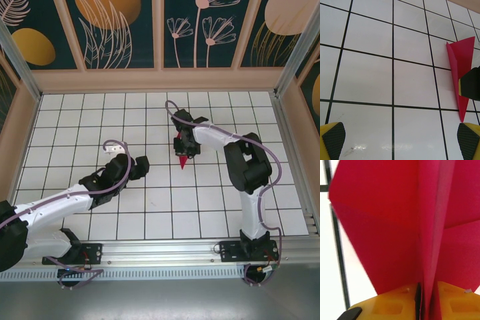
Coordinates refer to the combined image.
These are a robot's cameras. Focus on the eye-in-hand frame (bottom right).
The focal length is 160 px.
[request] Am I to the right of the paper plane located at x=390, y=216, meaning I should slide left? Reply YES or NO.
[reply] YES
